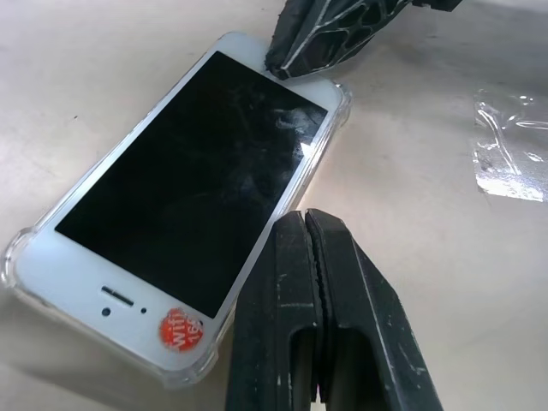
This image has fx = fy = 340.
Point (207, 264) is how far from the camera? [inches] 3.6 in.
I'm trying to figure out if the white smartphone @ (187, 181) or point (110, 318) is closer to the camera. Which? Point (110, 318).
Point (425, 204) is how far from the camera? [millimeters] 122 mm.
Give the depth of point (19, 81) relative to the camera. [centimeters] 11.8 cm.
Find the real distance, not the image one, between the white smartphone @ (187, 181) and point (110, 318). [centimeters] 4.3 cm.
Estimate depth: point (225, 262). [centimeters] 9.3 cm.
